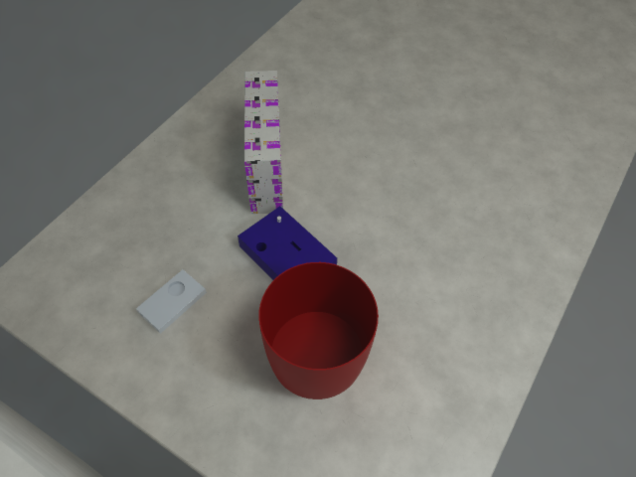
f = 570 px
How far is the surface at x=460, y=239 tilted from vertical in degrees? 90 degrees
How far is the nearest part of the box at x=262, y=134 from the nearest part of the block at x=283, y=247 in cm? 1.1 centimetres
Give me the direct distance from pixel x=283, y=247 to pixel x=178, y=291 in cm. 21.6 centimetres
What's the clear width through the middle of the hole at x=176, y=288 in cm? 3.2 centimetres
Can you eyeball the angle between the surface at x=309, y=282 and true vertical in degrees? 2 degrees
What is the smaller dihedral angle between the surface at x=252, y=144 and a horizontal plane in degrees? 0 degrees
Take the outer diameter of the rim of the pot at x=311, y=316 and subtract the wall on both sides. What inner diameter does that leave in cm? 18.2 centimetres
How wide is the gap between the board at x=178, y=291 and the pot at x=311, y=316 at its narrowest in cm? 15.7 centimetres
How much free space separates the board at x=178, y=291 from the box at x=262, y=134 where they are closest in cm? 18.9 centimetres
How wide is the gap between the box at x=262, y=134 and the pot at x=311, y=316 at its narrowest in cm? 22.8 centimetres
